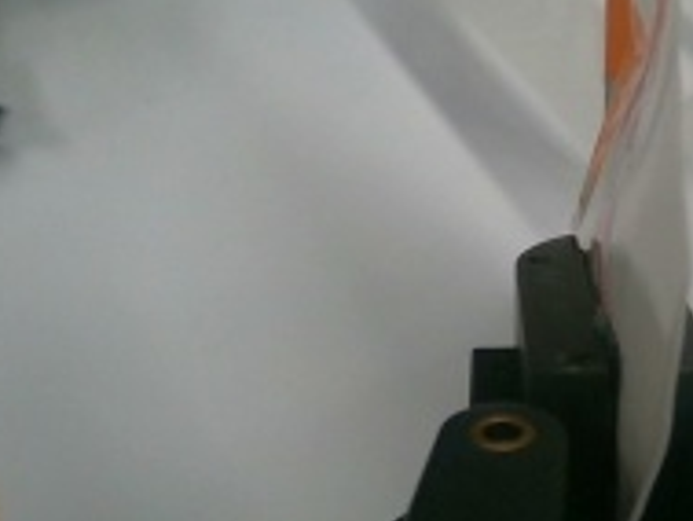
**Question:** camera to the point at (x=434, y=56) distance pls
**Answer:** 0.325 m

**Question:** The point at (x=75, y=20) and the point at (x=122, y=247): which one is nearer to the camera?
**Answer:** The point at (x=122, y=247)

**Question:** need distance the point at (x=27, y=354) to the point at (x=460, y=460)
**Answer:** 0.257 m

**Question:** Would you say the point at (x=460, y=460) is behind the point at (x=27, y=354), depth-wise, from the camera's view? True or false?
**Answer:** False

